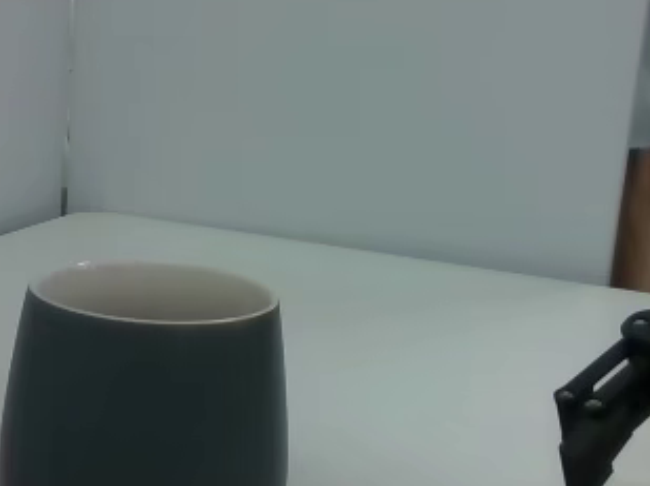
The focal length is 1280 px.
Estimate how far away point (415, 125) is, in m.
0.868
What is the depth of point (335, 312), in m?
0.732
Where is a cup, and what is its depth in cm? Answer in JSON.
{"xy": [144, 426], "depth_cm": 37.6}
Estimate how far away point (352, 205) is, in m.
0.896
